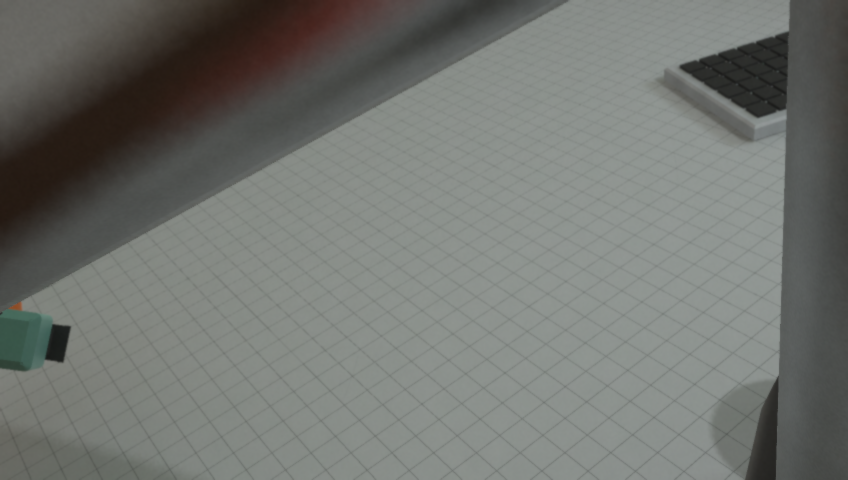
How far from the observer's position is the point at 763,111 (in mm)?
636

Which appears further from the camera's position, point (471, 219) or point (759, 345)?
point (471, 219)

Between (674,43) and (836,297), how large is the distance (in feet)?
2.23

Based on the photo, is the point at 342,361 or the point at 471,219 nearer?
the point at 342,361

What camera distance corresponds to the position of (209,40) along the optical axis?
0.416 feet

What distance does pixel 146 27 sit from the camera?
0.413 feet

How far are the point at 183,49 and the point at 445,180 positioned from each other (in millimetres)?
543

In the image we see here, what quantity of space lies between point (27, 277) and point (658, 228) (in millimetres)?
464

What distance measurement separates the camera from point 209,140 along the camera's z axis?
0.470ft

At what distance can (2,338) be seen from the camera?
374 millimetres

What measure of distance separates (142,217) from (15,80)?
0.125 feet

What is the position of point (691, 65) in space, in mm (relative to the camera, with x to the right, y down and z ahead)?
(232, -151, 718)

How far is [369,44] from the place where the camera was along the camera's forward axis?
13.0 centimetres

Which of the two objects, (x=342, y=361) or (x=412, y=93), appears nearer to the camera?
(x=342, y=361)

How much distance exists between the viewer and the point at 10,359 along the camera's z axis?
0.37m

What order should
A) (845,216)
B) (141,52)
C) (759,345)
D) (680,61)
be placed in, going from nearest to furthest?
(141,52) < (845,216) < (759,345) < (680,61)

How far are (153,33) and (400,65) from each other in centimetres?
3.9

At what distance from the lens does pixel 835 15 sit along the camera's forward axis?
0.452 ft

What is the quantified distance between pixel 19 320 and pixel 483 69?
0.55 meters

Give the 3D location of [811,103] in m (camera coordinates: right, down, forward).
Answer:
(0.072, -0.025, 0.154)

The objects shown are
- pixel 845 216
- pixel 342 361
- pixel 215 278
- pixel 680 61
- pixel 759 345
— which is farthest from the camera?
pixel 680 61

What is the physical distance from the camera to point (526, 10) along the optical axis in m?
0.13

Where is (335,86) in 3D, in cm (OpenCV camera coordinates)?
(-1.5, -2.6, 13.9)
